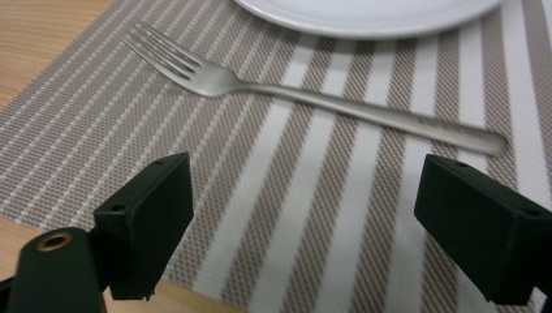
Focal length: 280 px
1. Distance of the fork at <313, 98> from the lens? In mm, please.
141
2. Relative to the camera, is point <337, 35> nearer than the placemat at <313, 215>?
no
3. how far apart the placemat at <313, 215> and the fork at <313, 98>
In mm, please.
59
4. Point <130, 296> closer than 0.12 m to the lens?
yes
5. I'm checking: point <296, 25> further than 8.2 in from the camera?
no
